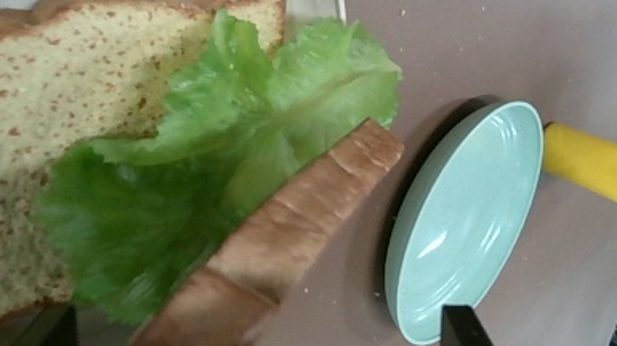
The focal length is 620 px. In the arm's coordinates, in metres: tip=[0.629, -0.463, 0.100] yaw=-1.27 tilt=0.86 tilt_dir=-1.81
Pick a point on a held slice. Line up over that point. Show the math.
Held slice: pixel (233, 301)
Spot straight below the gripper: (116, 199)
Offset right in the image: about -0.011 m, after correcting for the viewing angle (in raw pixels, the point is right of the landing spot)
Offset up in the image: about 0.018 m, after correcting for the viewing angle (in raw pixels, the point is below the landing spot)
Image right, in the arm's axes = (cos(yaw), sin(yaw)) = (cos(-1.27), sin(-1.27)) = (0.296, -0.955)
Image up, in the arm's axes = (-sin(yaw), cos(yaw)) = (0.955, 0.296)
Move = offset right * image right + offset up * image up = -0.011 * (0.296, -0.955) + 0.018 * (0.955, 0.296) = (0.014, 0.016) m
New position = tip + move = (0.629, -0.463) + (0.014, 0.016) = (0.643, -0.447) m
Length of the move = sqrt(0.014^2 + 0.016^2) = 0.021 m
Lined up before the move (within 0.02 m)? 0.021 >= 0.02, so no
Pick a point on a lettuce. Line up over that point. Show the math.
Lettuce: pixel (202, 167)
Spot straight below the gripper: (116, 199)
Offset right in the image: about 0.030 m
Offset up in the image: about 0.002 m
Image right, in the arm's axes = (cos(yaw), sin(yaw)) = (cos(-1.27), sin(-1.27)) = (0.296, -0.955)
Image up, in the arm's axes = (-sin(yaw), cos(yaw)) = (0.955, 0.296)
Move = offset right * image right + offset up * image up = 0.030 * (0.296, -0.955) + 0.002 * (0.955, 0.296) = (0.011, -0.028) m
New position = tip + move = (0.629, -0.463) + (0.011, -0.028) = (0.640, -0.491) m
Length of the move = sqrt(0.011^2 + (-0.028)^2) = 0.030 m
Lined up before the move (within 0.02 m)? 0.030 >= 0.02, so no
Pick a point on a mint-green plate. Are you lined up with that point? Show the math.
Mint-green plate: pixel (465, 223)
Spot straight below the gripper: (116, 199)
Offset right in the image: about 0.303 m
Offset up in the image: about -0.217 m
Image right, in the arm's axes = (cos(yaw), sin(yaw)) = (cos(-1.27), sin(-1.27)) = (0.296, -0.955)
Image up, in the arm's axes = (-sin(yaw), cos(yaw)) = (0.955, 0.296)
Move = offset right * image right + offset up * image up = 0.303 * (0.296, -0.955) + (-0.217) * (0.955, 0.296) = (-0.118, -0.354) m
New position = tip + move = (0.629, -0.463) + (-0.118, -0.354) = (0.511, -0.817) m
Length of the move = sqrt((-0.118)^2 + (-0.354)^2) = 0.373 m
Lined up (within 0.02 m)? 0.373 >= 0.02, so no
